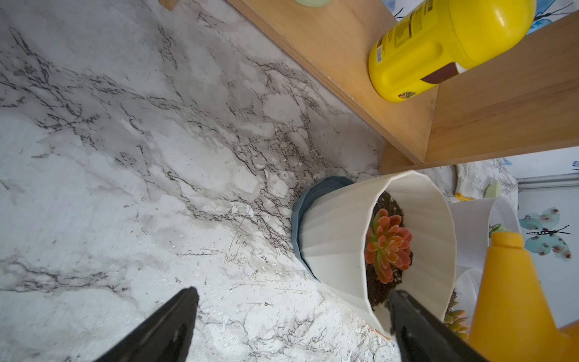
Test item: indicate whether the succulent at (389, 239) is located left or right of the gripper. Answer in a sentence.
Relative to the gripper, the succulent at (389, 239) is on the right.

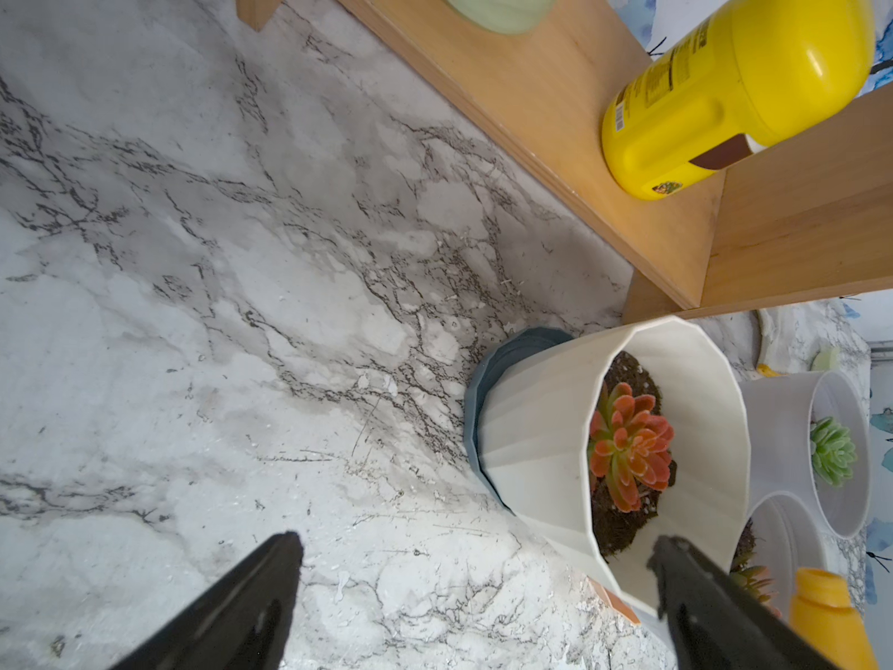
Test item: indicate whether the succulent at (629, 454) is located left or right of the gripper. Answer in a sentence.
Relative to the gripper, the succulent at (629, 454) is on the right.

